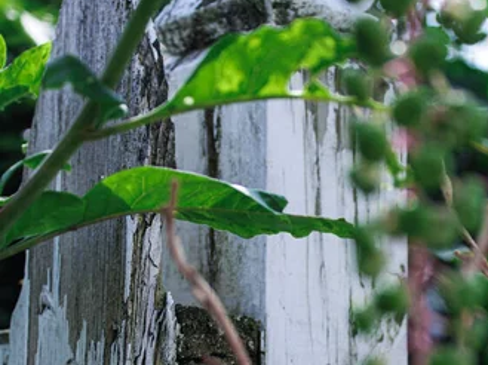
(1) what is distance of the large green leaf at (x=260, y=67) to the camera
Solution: around 0.49 metres
